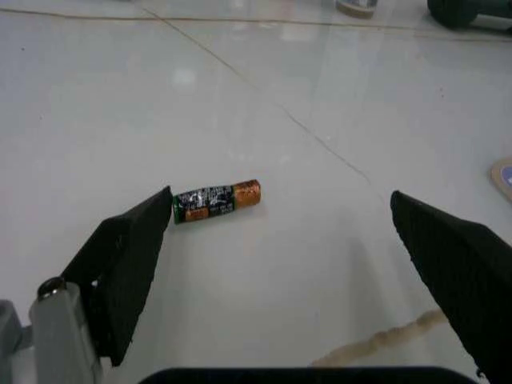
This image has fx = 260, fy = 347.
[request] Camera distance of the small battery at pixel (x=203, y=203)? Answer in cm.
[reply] 11.7
